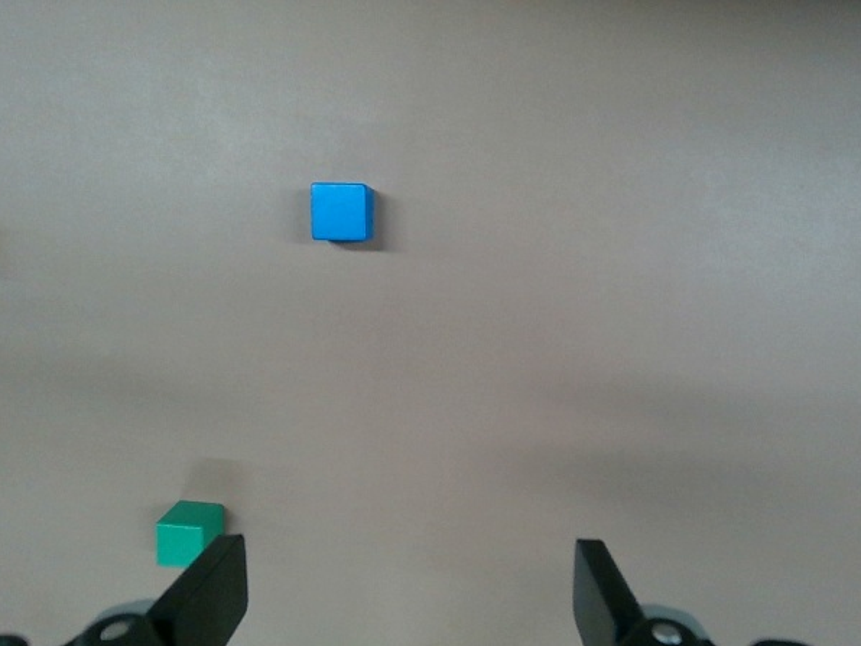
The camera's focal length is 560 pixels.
### How far forward must the end effector still travel before its fingertips draw even with the blue block at (x=341, y=205) (cm)? Round it. Use a full sentence.
Along where the gripper points, the separation between its tips and the blue block at (x=341, y=205) is 35 centimetres.

### need the TCP aimed at the blue block at (x=341, y=205), camera frame up or down? Use a full sentence.
For the fingers to point right at the blue block at (x=341, y=205), the wrist-cam view says move up.

